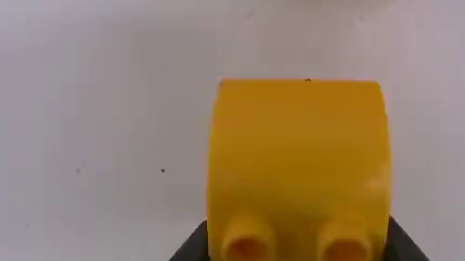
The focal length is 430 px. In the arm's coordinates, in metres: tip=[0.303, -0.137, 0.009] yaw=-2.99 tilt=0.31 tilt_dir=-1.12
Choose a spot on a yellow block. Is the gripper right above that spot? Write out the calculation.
Yellow block: at (298, 157)
Spot straight below the gripper: (297, 239)
Error right in the picture ~ 0.003 m
Error up in the picture ~ 0.026 m
Picture right, in the arm's axes = (cos(yaw), sin(yaw)) = (cos(-2.99), sin(-2.99)) = (-0.989, -0.151)
Picture up, in the arm's axes = (-sin(yaw), cos(yaw)) = (0.151, -0.989)
Move = error right * picture right + error up * picture up = 0.003 * (-0.989, -0.151) + 0.026 * (0.151, -0.989) = (0.001, -0.026) m
New position = tip + move = (0.303, -0.137) + (0.001, -0.026) = (0.304, -0.163) m
Length of the move = sqrt(0.001**2 + (-0.026)**2) = 0.026 m
Lined up (within 0.02 m)? 0.026 >= 0.02, so no
